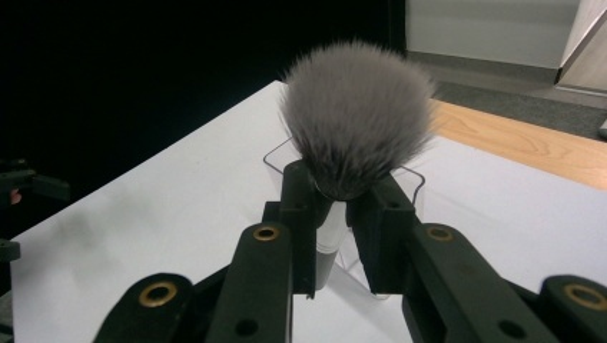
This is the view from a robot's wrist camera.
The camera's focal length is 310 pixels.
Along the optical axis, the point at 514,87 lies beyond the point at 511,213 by 124.9 centimetres.
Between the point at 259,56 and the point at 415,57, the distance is 119.5 centimetres.
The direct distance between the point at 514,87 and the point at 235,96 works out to 138.8 centimetres.
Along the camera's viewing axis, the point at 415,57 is 187.1 centimetres out.
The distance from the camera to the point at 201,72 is 94.0 centimetres.
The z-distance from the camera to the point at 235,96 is 104.8 centimetres.
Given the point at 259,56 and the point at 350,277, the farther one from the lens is the point at 259,56.
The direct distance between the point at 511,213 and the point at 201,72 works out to 88.8 centimetres.
